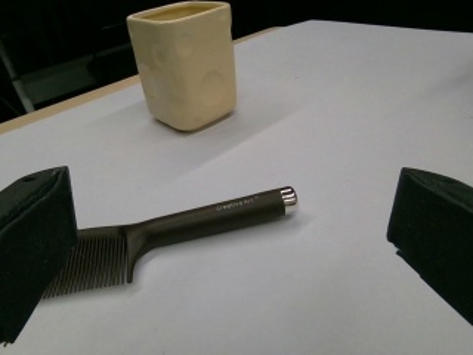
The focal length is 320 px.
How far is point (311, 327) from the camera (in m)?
0.160
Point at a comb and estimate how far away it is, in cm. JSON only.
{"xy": [111, 247], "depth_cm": 20.2}
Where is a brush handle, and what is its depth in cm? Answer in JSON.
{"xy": [241, 212], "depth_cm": 20.8}
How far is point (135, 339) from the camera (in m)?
0.164
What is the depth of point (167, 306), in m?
0.177
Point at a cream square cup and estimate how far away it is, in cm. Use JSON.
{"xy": [181, 33], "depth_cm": 27.0}
